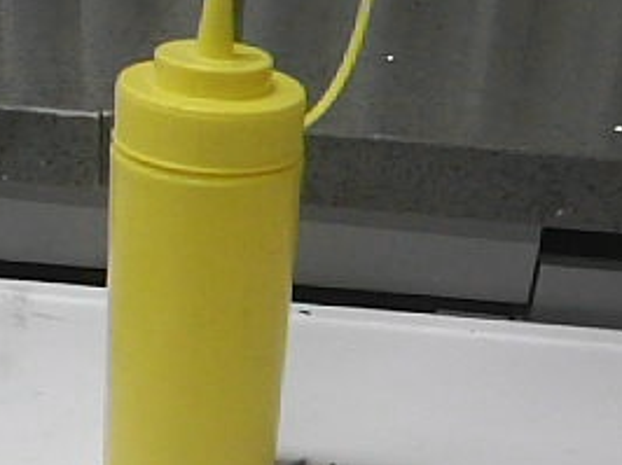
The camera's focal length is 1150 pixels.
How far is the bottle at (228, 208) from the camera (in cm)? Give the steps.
Real span ≈ 6.2 cm
Endpoints: (107, 182), (297, 224)
Span in the image = √((297 - 107)² + (224 - 182)²) = 195 px
Depth = focal length × real span / span in the image = 1150 × 6.2 / 195 = 36.6 cm
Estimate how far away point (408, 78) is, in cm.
66.3
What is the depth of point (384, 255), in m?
0.597
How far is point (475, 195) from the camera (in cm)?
56.3
